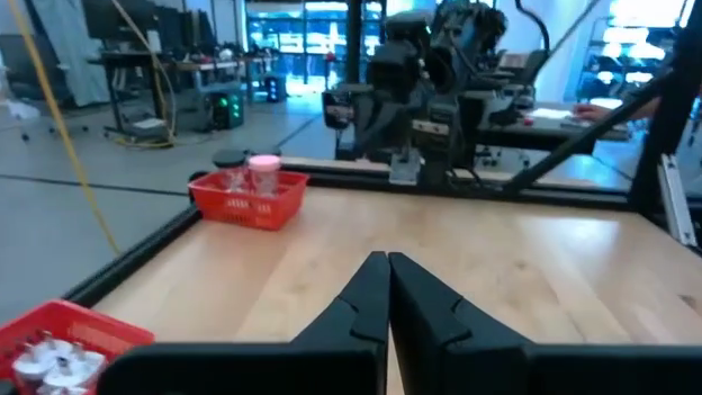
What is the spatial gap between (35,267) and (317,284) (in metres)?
2.096

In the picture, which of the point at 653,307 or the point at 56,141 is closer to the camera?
the point at 653,307

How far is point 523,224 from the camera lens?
575mm

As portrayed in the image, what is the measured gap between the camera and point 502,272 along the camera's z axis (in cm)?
44.8

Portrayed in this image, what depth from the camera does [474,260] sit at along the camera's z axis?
1.555 ft

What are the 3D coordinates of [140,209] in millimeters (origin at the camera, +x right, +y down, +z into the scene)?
(-1437, 85, 2470)

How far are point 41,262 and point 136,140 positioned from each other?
2385 millimetres

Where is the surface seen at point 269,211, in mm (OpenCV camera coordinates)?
(-116, 19, 517)

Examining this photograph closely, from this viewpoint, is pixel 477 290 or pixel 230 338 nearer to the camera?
pixel 230 338

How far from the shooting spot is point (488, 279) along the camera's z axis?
0.434 m

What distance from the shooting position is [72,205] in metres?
2.489

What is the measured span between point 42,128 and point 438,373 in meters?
5.566

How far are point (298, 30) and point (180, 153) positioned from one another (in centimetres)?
221.3

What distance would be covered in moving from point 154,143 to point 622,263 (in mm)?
4229

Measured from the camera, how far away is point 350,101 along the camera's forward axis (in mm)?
483

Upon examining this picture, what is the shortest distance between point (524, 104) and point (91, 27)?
4075 millimetres

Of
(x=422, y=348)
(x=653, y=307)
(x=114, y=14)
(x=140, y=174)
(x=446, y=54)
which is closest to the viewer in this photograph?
(x=422, y=348)

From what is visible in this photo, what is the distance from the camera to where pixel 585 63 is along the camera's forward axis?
4.496 m

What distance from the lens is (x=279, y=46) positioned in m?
4.755

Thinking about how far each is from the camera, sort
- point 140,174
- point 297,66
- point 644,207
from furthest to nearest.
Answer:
point 297,66 > point 140,174 > point 644,207

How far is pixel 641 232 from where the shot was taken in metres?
0.563

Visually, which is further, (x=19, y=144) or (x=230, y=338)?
(x=19, y=144)

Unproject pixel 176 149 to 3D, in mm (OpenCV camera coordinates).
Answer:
(-1815, -501, 3774)
